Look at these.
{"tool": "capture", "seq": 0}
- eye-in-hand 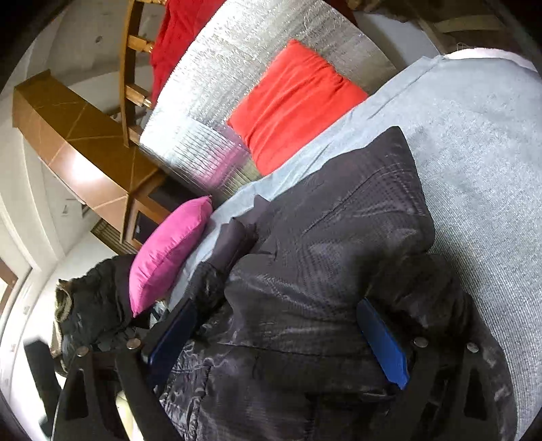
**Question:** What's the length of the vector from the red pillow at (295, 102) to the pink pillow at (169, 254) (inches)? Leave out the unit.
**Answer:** 20.2

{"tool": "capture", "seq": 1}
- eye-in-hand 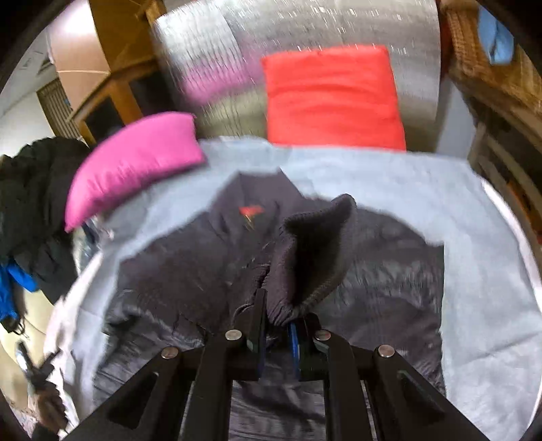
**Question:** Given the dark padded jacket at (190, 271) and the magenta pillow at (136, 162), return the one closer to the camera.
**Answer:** dark padded jacket

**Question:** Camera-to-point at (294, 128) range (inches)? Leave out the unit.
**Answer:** 19.7

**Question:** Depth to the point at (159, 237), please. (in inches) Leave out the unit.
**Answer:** 13.8

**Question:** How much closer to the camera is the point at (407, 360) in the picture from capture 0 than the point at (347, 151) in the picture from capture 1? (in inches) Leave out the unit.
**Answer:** 14.8

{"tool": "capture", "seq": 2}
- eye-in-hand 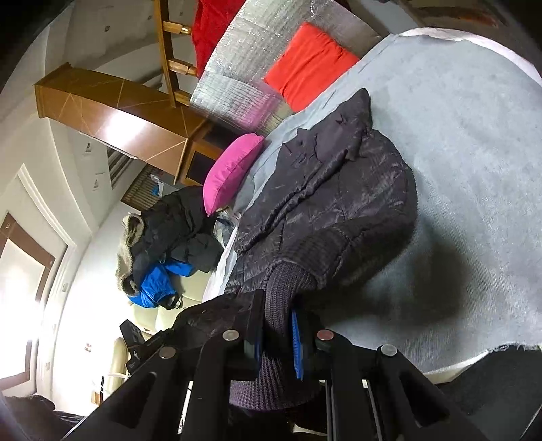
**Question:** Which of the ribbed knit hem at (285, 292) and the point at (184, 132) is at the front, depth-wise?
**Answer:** ribbed knit hem at (285, 292)

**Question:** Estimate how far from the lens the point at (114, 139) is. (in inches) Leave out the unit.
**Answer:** 42.1

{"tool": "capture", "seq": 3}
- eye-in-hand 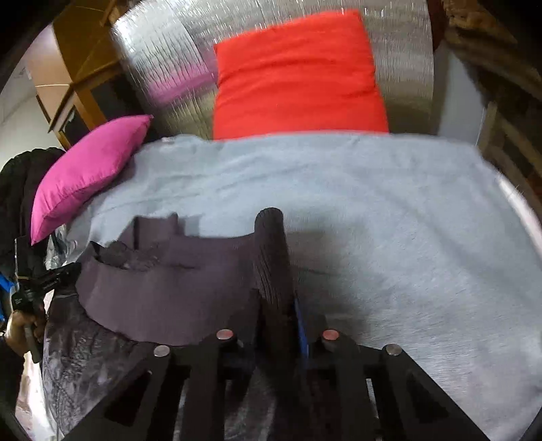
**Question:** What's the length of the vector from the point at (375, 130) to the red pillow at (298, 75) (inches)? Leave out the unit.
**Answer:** 8.5

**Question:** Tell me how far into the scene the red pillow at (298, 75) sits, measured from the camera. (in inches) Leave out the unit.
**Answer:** 14.6

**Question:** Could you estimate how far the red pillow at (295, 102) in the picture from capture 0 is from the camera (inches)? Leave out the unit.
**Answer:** 18.4

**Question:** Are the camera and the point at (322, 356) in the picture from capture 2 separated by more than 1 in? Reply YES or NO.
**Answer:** YES

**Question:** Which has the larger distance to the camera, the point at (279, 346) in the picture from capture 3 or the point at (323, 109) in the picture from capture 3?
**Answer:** point at (323, 109) in the picture from capture 3

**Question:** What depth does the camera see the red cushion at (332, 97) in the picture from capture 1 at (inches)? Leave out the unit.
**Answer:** 18.3

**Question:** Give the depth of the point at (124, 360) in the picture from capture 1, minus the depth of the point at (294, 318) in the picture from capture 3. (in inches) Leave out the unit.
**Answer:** 3.5

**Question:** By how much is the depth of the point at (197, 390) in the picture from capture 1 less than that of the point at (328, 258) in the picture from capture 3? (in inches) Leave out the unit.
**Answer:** 6.3

